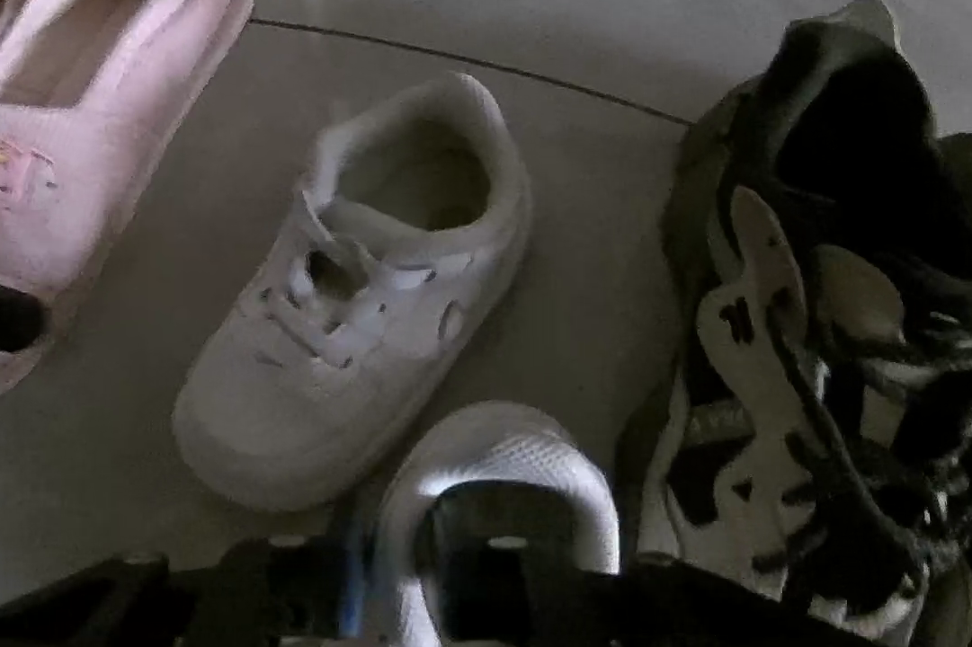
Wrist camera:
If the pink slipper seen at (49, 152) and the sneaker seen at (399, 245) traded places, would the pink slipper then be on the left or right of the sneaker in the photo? right
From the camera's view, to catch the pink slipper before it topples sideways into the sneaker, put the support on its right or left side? right
